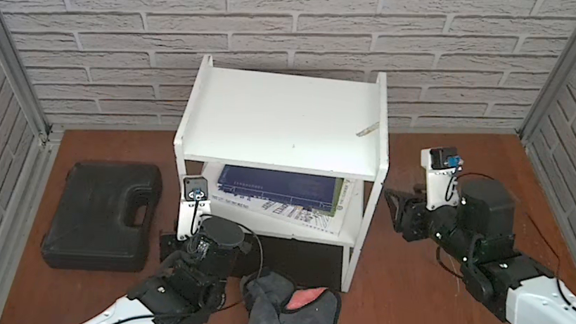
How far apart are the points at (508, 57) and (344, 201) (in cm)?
55.2
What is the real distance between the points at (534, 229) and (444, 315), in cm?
30.4
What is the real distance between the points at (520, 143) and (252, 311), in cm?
81.9
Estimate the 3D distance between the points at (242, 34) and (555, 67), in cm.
68.4
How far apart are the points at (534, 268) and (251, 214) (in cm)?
42.6
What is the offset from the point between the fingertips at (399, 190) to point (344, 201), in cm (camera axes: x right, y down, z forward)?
-9.1, 1.9, 1.0
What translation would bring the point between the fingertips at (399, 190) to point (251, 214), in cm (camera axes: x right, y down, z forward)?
-24.9, 4.2, 0.0
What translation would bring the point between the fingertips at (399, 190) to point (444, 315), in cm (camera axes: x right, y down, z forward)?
10.4, 23.2, 7.5
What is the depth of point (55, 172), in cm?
114.2
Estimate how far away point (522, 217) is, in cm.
108.3
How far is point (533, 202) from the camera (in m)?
1.103
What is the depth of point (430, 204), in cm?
75.0
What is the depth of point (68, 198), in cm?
103.6
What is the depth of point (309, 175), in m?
0.710
